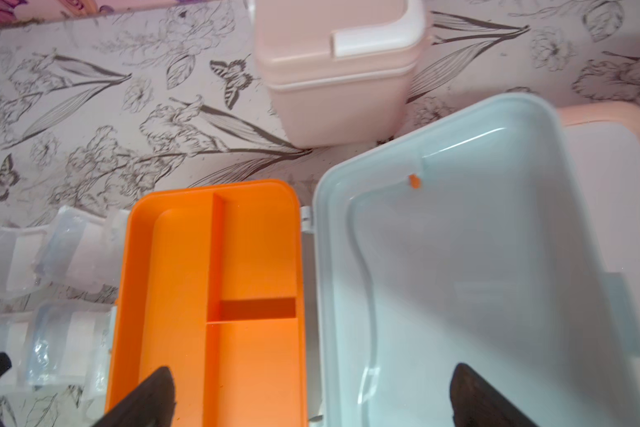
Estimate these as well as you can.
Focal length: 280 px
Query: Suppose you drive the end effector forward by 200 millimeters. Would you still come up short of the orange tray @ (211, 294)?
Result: No.
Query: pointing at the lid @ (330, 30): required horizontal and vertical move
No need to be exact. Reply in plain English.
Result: Pointing the fingers straight at the lid @ (330, 30) calls for a shift of 15 millimeters to the right and 119 millimeters up.
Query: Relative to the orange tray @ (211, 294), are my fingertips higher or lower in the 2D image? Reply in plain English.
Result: In the 2D image, the fingertips appear lower than the orange tray @ (211, 294).
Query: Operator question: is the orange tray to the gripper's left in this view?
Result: Yes.
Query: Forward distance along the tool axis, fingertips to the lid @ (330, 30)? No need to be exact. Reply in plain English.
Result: The lid @ (330, 30) lies ahead of the gripper tips, along the gripper axis, by 221 millimeters.
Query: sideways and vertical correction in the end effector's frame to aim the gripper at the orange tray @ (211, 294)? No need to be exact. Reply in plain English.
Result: The sideways and vertical offset from the gripper's axis to the orange tray @ (211, 294) is 86 millimeters to the left and 69 millimeters down.
